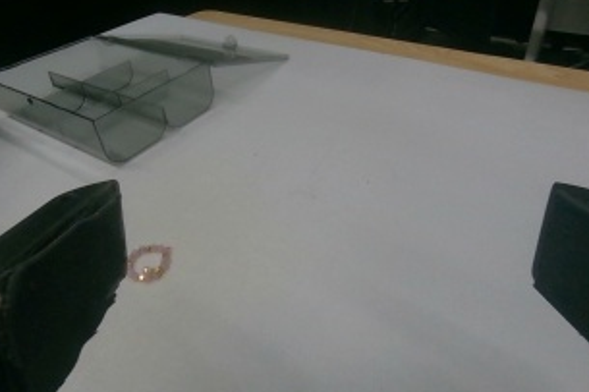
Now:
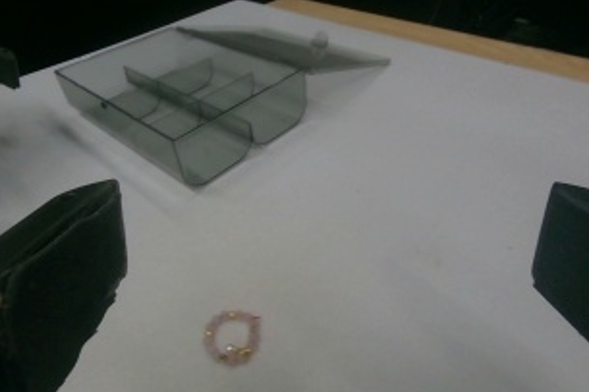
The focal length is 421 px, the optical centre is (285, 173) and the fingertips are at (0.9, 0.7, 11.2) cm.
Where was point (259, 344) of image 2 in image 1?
[170, 265]
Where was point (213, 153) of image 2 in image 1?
[131, 134]
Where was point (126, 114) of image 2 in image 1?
[50, 105]
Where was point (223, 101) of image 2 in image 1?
[137, 91]
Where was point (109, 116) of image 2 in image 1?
[35, 113]
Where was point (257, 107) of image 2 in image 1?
[169, 96]
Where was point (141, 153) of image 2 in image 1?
[69, 142]
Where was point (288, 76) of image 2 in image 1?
[193, 67]
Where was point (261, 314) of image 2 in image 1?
[172, 245]
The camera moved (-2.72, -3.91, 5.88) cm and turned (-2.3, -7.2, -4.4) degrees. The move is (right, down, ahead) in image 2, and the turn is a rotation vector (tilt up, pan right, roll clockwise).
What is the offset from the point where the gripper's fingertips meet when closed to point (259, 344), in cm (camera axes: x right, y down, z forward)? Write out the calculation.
In image 1: (170, 265)
Lens distortion: small
Corrected for the turn = (170, 265) rotated by (2.3, 7.2, 4.4) degrees = (220, 238)
Shift in y = 238 − 344 = -106 px
Pixels from centre = 238 − 173 = 65 px
Depth = (focal length × move down − pixels from centre × move ahead) ÷ shift = (421 × (-3.91) − 65 × 5.88) ÷ (-106) = (-1646.11 − 382.2) ÷ (-106) = -2028.31 ÷ (-106) = 19.1 cm
Right of the camera = (x − centre x) × depth ÷ focal length = (259 − 285) × 19.1 ÷ 421 = -1.2 cm
Down from the camera = (y − centre y) × depth ÷ focal length = (344 − 173) × 19.1 ÷ 421 = 7.8 cm
From the fingertips = (right, down, depth) − fingertips = (-1.2, 7.8, 19.1) − (0.9, 0.7, 11.2) = (-2.1, 7.1, 7.9) cm
Between the fingers? no
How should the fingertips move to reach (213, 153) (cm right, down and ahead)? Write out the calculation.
In image 1: (131, 134)
Lens distortion: small
Corrected for the turn = (131, 134) rotated by (2.3, 7.2, 4.4) degrees = (192, 109)
Shift in y = 109 − 153 = -44 px
Pixels from centre = 109 − 173 = -64 px
Depth = (focal length × move down − pixels from centre × move ahead) ÷ shift = (421 × (-3.91) − (-64) × 5.88) ÷ (-44) = (-1646.11 − (-376.32)) ÷ (-44) = -1269.79 ÷ (-44) = 28.9 cm
Right of the camera = (x − centre x) × depth ÷ focal length = (213 − 285) × 28.9 ÷ 421 = -4.9 cm
Down from the camera = (y − centre y) × depth ÷ focal length = (153 − 173) × 28.9 ÷ 421 = -1.4 cm
From the fingertips = (right, down, depth) − fingertips = (-4.9, -1.4, 28.9) − (0.9, 0.7, 11.2) = (-5.8, -2.1, 17.7) cm
Between the fingers? no
